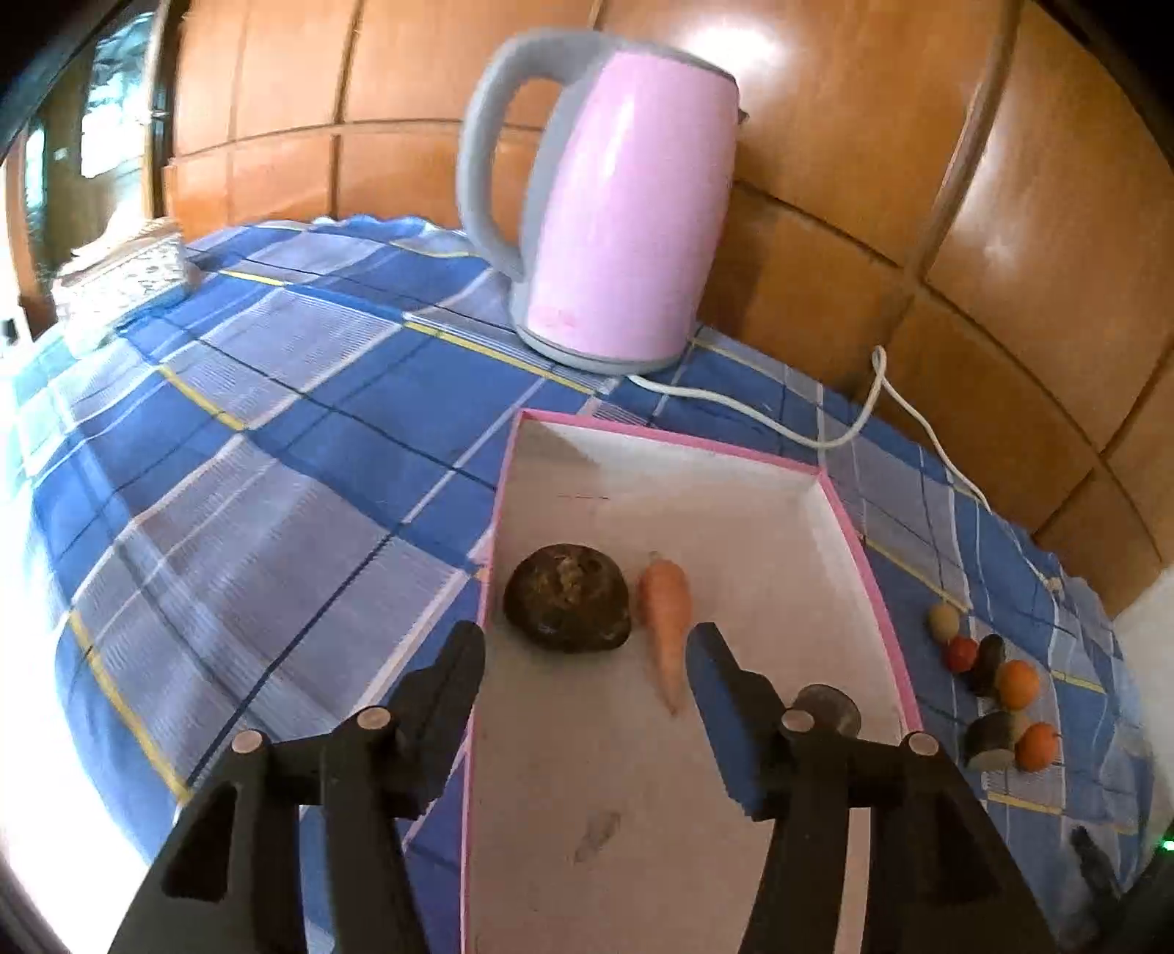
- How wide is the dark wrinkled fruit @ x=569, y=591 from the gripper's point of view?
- Best guess: 1.9 inches.
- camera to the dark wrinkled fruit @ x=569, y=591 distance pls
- 6.4 inches from the camera.
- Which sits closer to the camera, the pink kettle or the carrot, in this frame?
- the carrot
